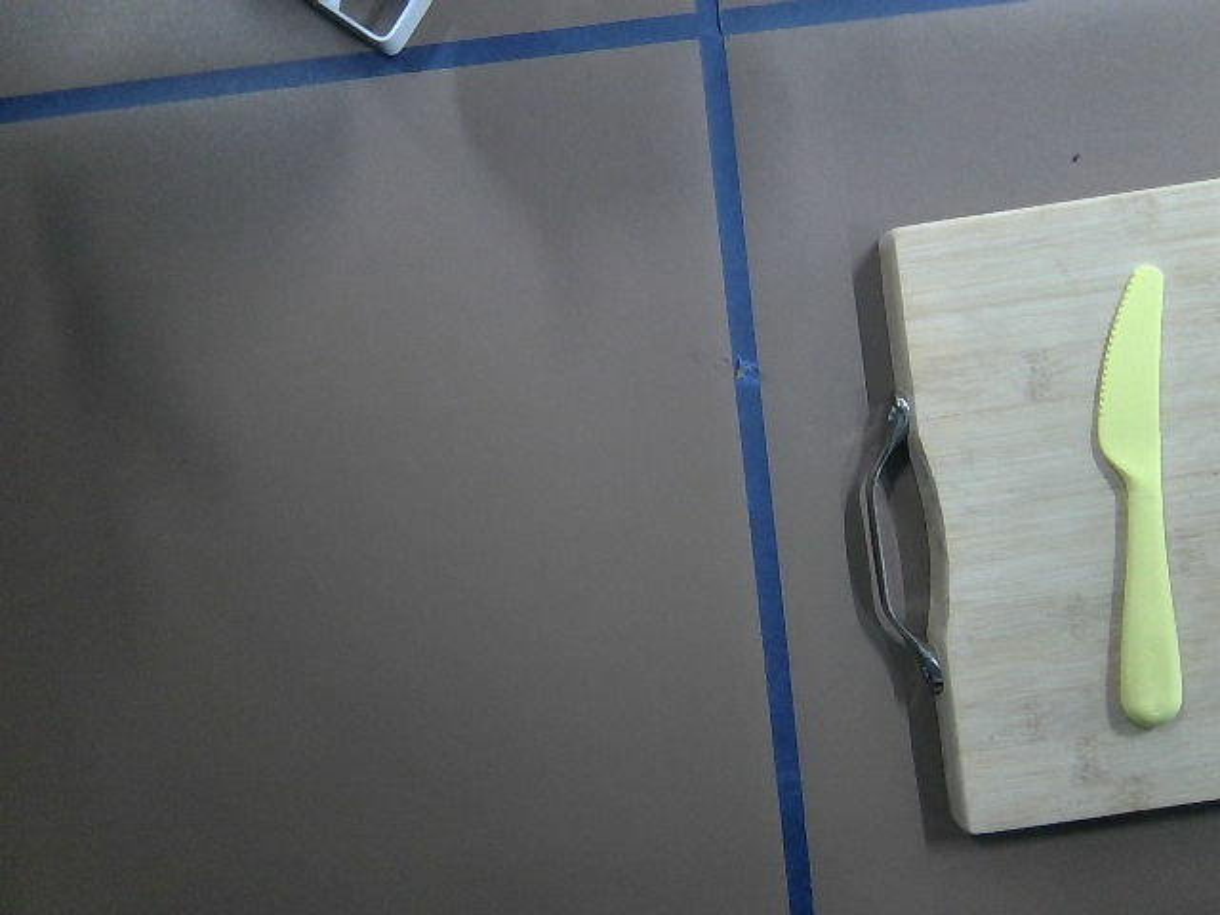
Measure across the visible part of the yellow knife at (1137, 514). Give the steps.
Physical size ≈ 16.9 cm
Endpoints: (1128, 283), (1147, 727)
Size in pixels = √((1147 - 1128)² + (727 - 283)²) = 444 px
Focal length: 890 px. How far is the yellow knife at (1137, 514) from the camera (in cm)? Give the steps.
Depth = focal length · physical size / size in pixels = 890 · 16.9 / 444 = 33.9 cm
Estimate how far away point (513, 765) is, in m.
0.358
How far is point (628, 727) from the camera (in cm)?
35.7
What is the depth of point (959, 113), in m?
0.346
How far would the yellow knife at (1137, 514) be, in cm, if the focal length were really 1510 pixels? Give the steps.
Depth = focal length · physical size / size in pixels = 1510 · 16.9 / 444 = 57.5 cm
